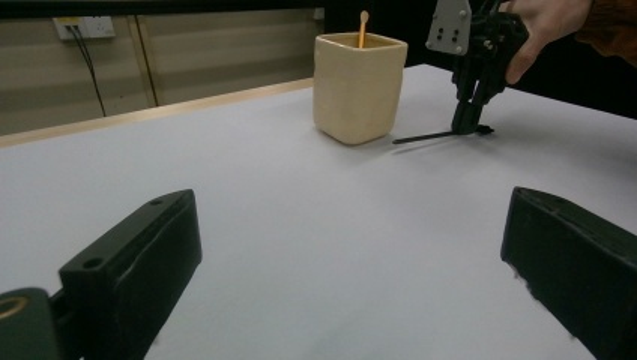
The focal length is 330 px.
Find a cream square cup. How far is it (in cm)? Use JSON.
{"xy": [356, 72], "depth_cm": 32.7}
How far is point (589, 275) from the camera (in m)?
0.068
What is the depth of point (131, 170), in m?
0.318
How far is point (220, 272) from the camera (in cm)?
21.9
